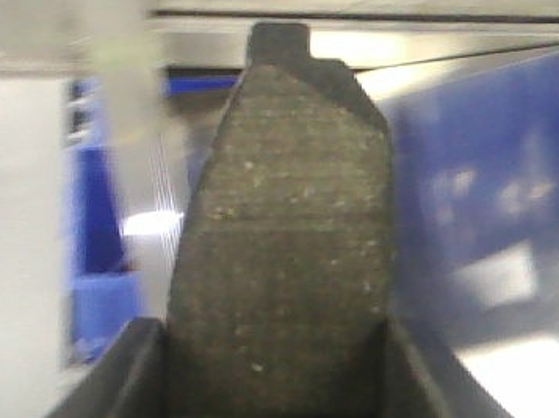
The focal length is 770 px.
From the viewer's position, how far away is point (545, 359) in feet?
1.474

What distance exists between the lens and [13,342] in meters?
1.710

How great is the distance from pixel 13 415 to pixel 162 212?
0.957 meters

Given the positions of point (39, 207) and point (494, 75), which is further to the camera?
point (39, 207)

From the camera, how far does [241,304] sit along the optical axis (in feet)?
0.367

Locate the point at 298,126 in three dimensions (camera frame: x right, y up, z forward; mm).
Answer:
(3, 13, 122)

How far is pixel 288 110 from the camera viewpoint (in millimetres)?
124

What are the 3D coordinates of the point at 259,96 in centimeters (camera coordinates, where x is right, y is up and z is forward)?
(-0.3, 1.8, 12.5)

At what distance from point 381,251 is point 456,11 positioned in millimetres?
754

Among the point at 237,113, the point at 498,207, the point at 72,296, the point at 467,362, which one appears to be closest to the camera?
the point at 237,113

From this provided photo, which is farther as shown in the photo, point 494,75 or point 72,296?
point 72,296

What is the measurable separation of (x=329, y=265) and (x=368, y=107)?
29 mm

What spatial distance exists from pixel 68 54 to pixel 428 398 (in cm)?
71.5

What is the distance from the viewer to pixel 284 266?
0.370 feet

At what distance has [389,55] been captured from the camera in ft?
2.575

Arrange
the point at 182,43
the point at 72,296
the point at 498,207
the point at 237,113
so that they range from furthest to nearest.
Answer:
1. the point at 72,296
2. the point at 182,43
3. the point at 498,207
4. the point at 237,113

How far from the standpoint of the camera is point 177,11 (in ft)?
2.461

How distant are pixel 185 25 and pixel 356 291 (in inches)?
25.63

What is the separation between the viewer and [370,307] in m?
0.113

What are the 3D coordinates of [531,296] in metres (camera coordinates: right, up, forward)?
(0.159, -0.055, 0.494)

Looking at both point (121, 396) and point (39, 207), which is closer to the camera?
point (121, 396)

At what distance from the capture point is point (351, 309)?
11.3 centimetres

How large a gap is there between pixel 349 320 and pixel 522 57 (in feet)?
2.441
